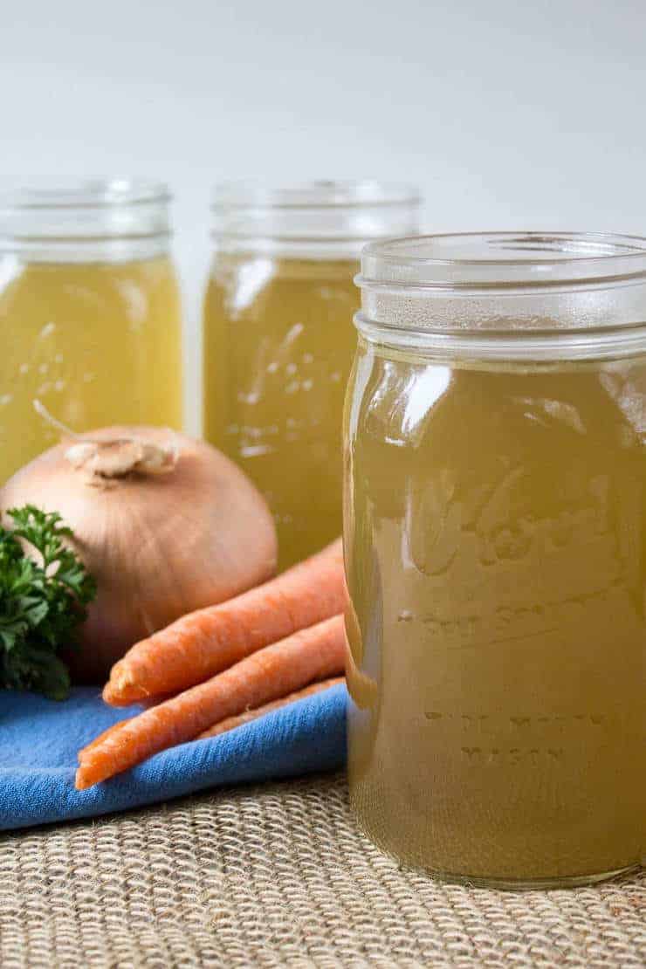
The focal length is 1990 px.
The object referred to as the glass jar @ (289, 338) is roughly 15.5 cm long.
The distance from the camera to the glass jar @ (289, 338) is 80.7 cm.
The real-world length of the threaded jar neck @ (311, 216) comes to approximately 8.4 cm.
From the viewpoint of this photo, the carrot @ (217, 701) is 70.1 cm away.
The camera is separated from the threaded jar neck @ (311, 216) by 81.5 cm.
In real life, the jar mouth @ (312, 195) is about 8.5 cm long.
